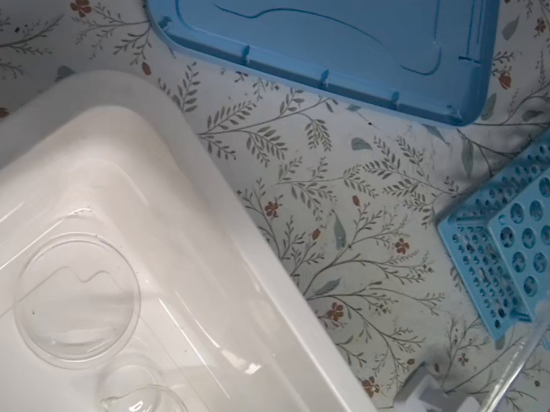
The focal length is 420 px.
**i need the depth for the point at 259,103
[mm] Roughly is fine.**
380 mm

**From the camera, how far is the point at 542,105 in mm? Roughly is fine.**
537 mm

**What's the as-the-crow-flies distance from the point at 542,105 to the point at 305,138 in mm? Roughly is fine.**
284 mm

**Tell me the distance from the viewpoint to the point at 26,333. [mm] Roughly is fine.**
271 mm

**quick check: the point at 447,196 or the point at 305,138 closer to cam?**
The point at 305,138

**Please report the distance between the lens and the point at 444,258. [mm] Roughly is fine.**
463 mm

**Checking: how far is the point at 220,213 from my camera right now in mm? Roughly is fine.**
171 mm

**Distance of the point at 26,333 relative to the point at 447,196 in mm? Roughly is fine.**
404 mm

